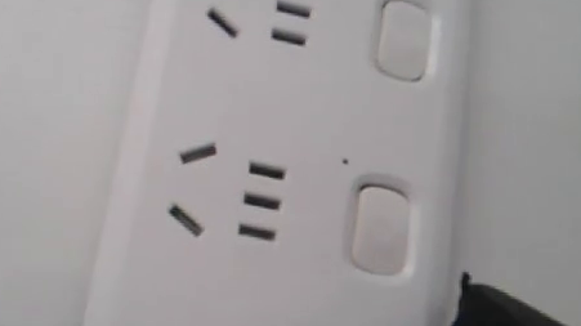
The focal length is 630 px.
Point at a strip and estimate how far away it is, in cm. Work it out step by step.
Pixel: (285, 242)
Edges: (119, 152), (453, 209)
Apparent size = √((453 − 119)² + (209 − 152)²) = 339 px
Real size ≈ 7.2 cm
Depth = focal length × real size / apparent size = 630 × 7.2 / 339 = 13.4 cm
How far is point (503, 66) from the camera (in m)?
0.177
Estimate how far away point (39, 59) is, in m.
0.153
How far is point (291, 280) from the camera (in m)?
0.125
